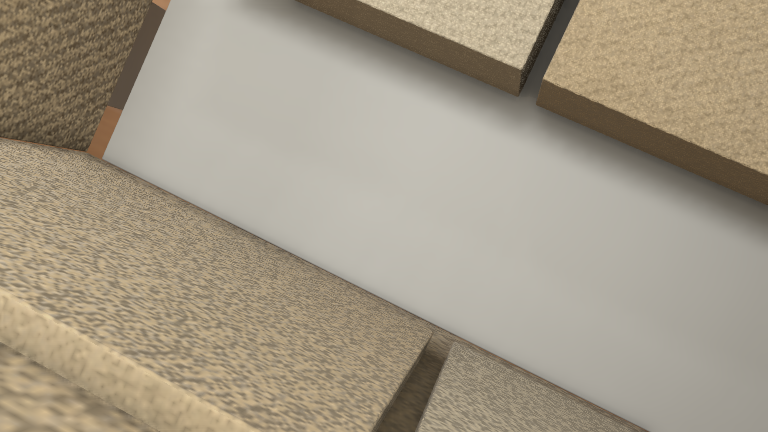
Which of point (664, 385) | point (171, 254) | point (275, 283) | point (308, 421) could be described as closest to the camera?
point (308, 421)

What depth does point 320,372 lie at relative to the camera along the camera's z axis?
387 mm

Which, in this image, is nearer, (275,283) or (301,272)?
(275,283)

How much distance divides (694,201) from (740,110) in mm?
159

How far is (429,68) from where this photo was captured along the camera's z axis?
794 millimetres

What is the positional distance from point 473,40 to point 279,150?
0.284 m

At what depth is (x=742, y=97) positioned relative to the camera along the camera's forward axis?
1.993 feet

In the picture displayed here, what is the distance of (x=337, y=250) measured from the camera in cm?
81.0

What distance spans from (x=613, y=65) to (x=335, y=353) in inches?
14.73

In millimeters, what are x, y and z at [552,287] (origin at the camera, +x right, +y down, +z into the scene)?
(185, 78, 769)

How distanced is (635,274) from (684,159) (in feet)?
0.446

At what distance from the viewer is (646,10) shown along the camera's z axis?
2.039 ft

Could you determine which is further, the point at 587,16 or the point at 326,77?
the point at 326,77

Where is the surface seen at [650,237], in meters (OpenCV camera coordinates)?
(0.286, 0.023, 0.753)

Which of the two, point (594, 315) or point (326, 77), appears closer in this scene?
point (594, 315)

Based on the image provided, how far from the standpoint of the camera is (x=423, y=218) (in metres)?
0.794

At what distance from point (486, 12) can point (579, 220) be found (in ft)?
0.840

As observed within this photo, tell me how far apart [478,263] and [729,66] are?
12.55 inches

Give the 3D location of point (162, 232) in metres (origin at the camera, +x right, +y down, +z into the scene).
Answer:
(-0.171, 0.013, 0.540)

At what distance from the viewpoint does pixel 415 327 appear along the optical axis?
2.048ft

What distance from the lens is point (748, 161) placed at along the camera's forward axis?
1.989 feet

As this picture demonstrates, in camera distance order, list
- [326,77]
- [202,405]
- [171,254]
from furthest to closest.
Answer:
1. [326,77]
2. [171,254]
3. [202,405]

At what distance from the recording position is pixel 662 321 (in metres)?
0.750
